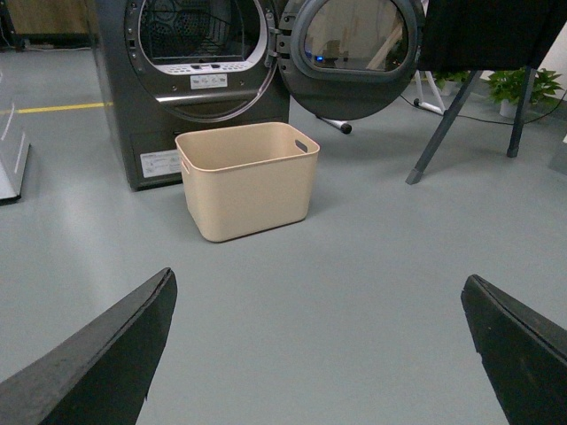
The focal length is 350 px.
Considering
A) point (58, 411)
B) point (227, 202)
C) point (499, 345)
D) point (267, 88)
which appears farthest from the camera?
point (267, 88)

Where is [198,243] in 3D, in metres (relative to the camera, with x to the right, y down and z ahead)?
(-0.240, 0.075, 1.008)

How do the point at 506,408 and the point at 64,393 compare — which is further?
the point at 506,408

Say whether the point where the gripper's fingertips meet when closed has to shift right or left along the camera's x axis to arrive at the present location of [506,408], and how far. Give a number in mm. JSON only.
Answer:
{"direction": "right", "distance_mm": 44}

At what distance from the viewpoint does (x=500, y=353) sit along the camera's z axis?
85 millimetres

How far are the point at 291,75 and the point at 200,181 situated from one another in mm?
480

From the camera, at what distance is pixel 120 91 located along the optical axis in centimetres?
100.7

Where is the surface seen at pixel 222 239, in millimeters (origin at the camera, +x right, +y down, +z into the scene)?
(-171, 62, 1005)

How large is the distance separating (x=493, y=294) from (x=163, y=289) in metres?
0.084

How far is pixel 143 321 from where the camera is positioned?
80mm

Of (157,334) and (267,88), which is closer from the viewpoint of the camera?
(157,334)

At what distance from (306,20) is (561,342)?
3.781 ft

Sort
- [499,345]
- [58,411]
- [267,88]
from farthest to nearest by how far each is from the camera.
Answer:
1. [267,88]
2. [499,345]
3. [58,411]

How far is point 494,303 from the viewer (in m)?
0.086

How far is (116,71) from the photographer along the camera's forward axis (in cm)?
98.2

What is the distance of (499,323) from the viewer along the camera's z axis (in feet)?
0.276

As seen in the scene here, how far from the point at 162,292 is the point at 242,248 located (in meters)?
0.923

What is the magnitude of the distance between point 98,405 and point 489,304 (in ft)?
0.297

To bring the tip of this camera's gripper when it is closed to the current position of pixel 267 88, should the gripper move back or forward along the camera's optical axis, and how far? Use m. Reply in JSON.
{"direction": "forward", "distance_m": 1.067}

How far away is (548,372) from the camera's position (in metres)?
0.072

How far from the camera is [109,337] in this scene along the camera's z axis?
0.070 metres

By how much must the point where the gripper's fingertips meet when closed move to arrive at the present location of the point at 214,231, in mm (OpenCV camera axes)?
(-200, 20, 881)

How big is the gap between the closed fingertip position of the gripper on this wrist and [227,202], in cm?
85.5

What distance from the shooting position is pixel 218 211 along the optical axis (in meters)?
0.947

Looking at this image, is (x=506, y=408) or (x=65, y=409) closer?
(x=65, y=409)

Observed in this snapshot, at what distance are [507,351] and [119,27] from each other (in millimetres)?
1127

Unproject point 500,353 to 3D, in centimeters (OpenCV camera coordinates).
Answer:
(5.3, 3.3, 8.5)
